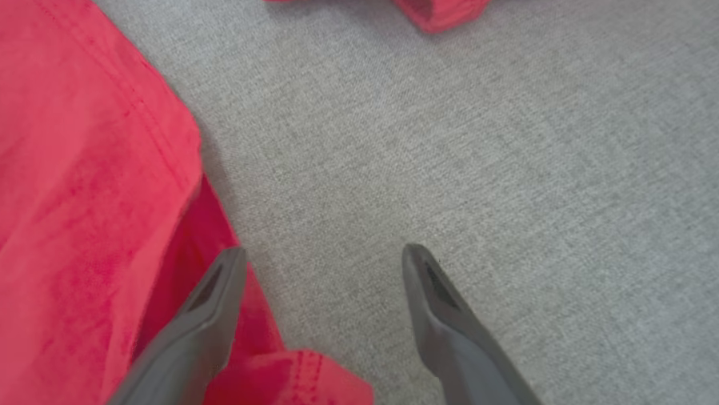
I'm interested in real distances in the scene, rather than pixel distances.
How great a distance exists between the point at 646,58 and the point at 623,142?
36 millimetres

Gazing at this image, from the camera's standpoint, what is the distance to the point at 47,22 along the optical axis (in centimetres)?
17.4

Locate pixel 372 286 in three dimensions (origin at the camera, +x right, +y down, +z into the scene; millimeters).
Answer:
(4, 25, 115)

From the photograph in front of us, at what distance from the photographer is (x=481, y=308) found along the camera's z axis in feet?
0.36

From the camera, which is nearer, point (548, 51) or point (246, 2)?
point (548, 51)

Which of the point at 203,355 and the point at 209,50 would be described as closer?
the point at 203,355

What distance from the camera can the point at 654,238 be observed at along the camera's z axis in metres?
0.11

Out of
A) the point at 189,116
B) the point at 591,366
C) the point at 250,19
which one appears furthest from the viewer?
the point at 250,19

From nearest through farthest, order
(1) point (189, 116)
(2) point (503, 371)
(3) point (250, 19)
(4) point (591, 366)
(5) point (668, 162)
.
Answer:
(2) point (503, 371)
(4) point (591, 366)
(5) point (668, 162)
(1) point (189, 116)
(3) point (250, 19)

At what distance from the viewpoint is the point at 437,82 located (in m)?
0.14

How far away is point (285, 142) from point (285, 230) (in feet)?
0.11

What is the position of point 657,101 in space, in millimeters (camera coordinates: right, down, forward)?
(97, -33, 133)

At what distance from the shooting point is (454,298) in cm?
8.6

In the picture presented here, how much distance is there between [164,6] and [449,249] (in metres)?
0.17

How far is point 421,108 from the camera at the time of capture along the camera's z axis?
13.9 centimetres

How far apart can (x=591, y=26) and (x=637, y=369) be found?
0.12 meters

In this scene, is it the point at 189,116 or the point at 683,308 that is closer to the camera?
the point at 683,308

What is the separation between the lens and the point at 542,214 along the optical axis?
0.12m

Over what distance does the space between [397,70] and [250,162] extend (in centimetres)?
6.2

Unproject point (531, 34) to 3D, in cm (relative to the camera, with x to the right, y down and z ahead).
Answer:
(6.1, -6.0, 14.9)

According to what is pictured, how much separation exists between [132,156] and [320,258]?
3.13 inches

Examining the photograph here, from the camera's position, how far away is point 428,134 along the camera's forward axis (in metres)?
0.14

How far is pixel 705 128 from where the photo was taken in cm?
12.8
